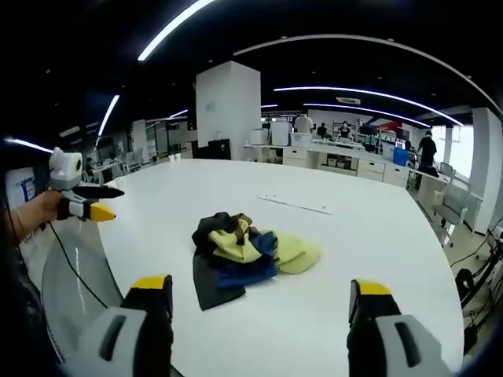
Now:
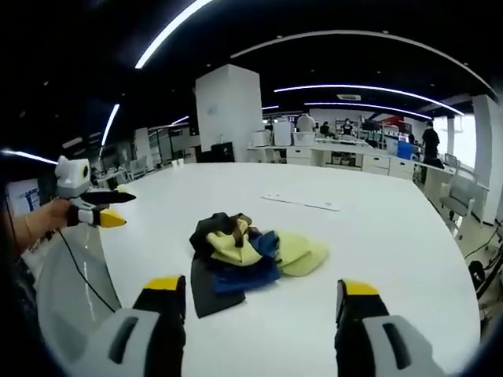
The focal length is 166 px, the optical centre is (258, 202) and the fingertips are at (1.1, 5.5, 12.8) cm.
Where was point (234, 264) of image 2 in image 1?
[236, 261]
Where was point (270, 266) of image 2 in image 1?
[268, 264]
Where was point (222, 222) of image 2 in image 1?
[224, 221]
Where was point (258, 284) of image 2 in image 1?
[257, 280]
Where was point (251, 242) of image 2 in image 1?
[251, 241]
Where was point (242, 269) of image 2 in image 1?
[243, 265]
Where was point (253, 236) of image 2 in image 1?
[253, 235]
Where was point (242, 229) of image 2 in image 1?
[243, 229]
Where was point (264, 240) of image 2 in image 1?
[263, 240]
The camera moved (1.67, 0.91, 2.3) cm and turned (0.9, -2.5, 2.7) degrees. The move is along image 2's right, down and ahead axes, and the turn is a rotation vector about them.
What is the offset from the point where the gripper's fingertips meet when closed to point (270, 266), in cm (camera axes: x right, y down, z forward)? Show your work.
In image 1: (268, 264)
Lens distortion: small
Without the rotation = (268, 264) rotated by (-0.9, 2.5, -2.7) degrees = (278, 267)
Parallax in x = 278 - 270 = 8 px, too small to triangulate
Estimated depth: about 27.4 cm
Right of the camera: about 2.1 cm
Down from the camera: about 11.2 cm
Offset = (right, down, depth) - fingertips = (2.1, 11.2, 27.4) - (1.1, 5.5, 12.8) = (1.0, 5.7, 14.6) cm
Between the fingers? no
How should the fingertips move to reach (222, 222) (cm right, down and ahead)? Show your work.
In image 1: (224, 221)
Lens distortion: small
Without the rotation = (224, 221) rotated by (-0.9, 2.5, -2.7) degrees = (232, 225)
Parallax in x = 232 - 222 = 10 px
Pixels from centre = 232 - 258 = -26 px
Depth = (focal length * move right - pixels from centre * move ahead) / parallax = (166 * 1.67 - (-26) * 2.3) / 10 = (277.22 - (-59.8)) / 10 = 337.02 / 10 = 33.7 cm
Right of the camera: about -7.6 cm
Down from the camera: about 4.2 cm
Offset = (right, down, depth) - fingertips = (-7.6, 4.2, 33.7) - (1.1, 5.5, 12.8) = (-8.7, -1.3, 20.9) cm
Between the fingers? no
